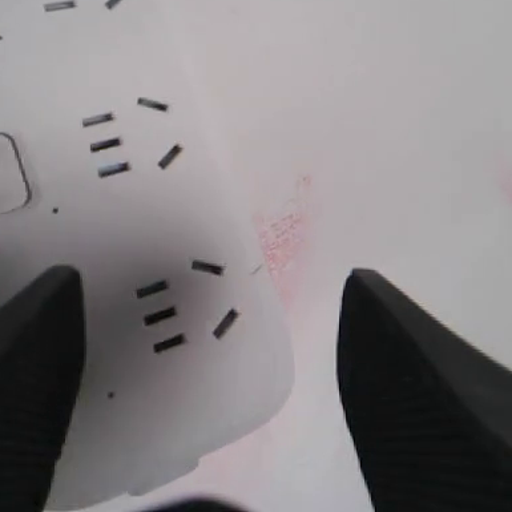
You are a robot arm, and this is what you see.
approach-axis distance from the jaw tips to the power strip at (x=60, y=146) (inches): 1.7
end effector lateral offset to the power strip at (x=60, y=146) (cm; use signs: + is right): -3.4
